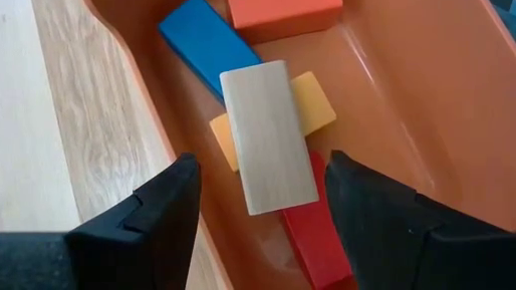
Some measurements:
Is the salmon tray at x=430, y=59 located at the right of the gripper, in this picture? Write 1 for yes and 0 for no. 1
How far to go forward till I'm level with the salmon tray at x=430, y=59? 6.0 cm
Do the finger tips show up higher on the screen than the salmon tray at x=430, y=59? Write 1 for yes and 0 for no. 0
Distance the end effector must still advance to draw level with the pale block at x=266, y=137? 2.6 cm
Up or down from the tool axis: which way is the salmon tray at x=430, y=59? up
